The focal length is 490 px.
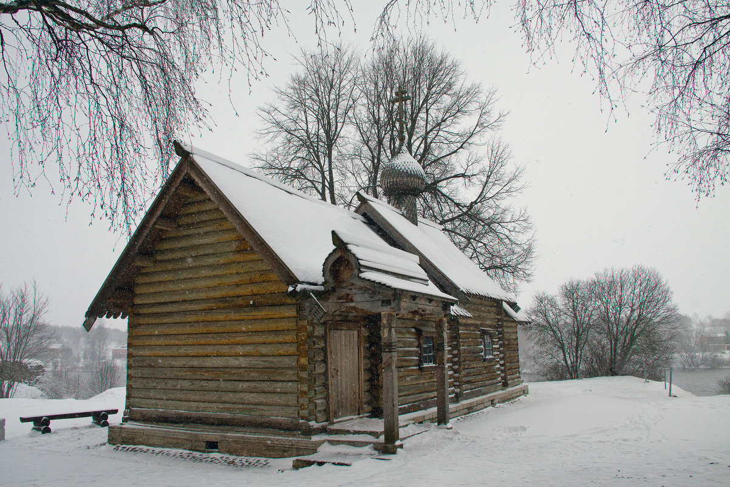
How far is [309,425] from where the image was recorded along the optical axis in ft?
26.6

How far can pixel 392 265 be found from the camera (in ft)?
26.6

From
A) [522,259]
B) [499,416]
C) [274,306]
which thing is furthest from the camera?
[522,259]

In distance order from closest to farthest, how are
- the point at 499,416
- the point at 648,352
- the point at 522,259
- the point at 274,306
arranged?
the point at 274,306 → the point at 499,416 → the point at 522,259 → the point at 648,352

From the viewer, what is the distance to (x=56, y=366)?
49750mm

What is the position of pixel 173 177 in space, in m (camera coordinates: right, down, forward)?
(-3.67, -1.26, 9.41)

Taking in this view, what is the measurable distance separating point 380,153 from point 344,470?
20.3m

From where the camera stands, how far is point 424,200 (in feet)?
75.3

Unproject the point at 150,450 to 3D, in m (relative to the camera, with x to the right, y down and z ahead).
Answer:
(-4.17, 4.02, 9.52)

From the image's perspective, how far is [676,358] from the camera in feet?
222

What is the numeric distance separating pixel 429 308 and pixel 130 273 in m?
6.39

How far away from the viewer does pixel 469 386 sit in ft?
46.1

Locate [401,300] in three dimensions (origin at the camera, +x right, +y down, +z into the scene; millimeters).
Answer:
(560, 885, 7586)

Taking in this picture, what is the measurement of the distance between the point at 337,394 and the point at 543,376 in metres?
32.5

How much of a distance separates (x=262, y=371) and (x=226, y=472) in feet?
5.64

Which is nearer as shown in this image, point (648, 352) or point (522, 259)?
point (522, 259)

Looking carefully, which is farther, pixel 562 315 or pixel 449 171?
pixel 562 315

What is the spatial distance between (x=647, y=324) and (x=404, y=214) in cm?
2515

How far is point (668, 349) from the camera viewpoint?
110 ft

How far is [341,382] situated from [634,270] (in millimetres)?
34674

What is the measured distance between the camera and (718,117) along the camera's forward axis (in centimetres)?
575

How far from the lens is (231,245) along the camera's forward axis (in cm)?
932
